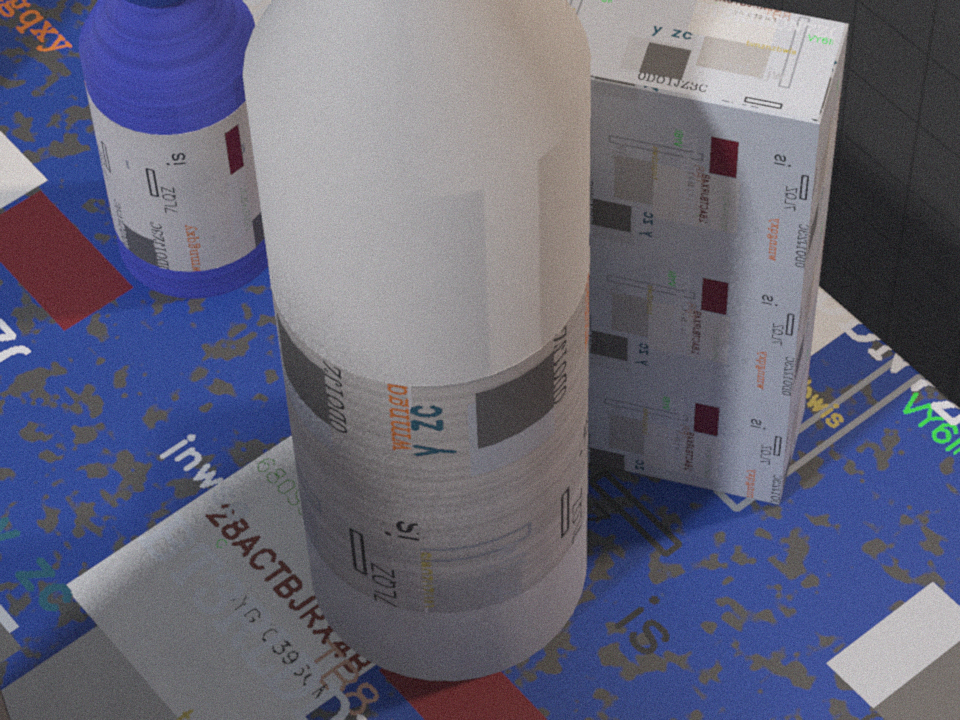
### Please identify which of the spot at pixel <10, 87> and the spot at pixel <481, 471> is nearest the camera.
spot at pixel <481, 471>

### What distance is the box near <706, 234> from the camera at, in inches? Number only.
32.0

### The spot at pixel <362, 132>: more than 20 inches from the lens or not?
Yes.

### Is the spot at pixel <358, 404> less than 20 inches from the camera?
No.

### How much distance separates the camera from the spot at pixel <110, 48>, in inches? Number only.
34.9

